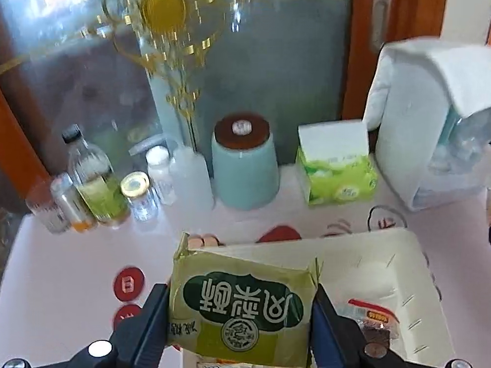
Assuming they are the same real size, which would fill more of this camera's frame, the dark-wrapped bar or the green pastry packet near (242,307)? the green pastry packet
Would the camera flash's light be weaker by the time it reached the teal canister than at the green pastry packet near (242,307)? yes
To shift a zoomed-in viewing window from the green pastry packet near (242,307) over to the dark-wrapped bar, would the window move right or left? right
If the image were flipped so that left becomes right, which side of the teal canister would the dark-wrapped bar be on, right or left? left
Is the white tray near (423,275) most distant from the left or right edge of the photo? left
